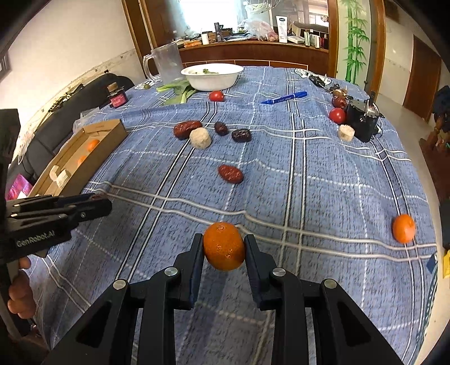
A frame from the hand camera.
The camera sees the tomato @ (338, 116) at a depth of 22.3 cm.
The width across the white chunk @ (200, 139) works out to 2.8 cm.
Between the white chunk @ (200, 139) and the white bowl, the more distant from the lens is the white bowl.
